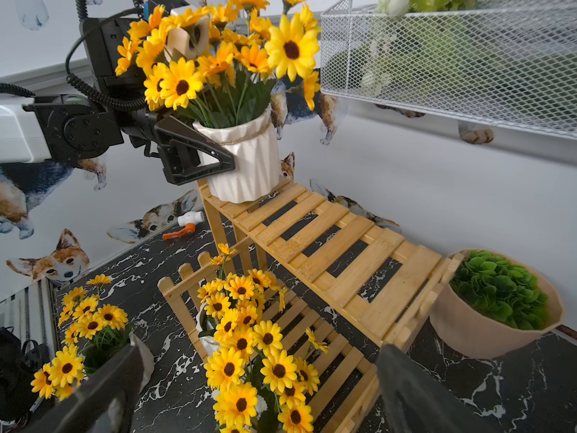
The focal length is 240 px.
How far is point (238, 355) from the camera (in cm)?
25.6
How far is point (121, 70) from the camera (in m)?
0.222
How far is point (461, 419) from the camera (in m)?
0.062
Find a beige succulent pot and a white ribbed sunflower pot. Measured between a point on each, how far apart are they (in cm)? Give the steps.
Beige succulent pot: pixel (480, 337), depth ≈ 35.0 cm
White ribbed sunflower pot: pixel (249, 140), depth ≈ 24.0 cm
Difference across the image ≈ 40.5 cm
Depth difference = 35.0 - 24.0 = 11.0 cm
Distance = sqrt(difference across the image^2 + depth difference^2) = sqrt(40.5^2 + 11.0^2) = 42.0 cm
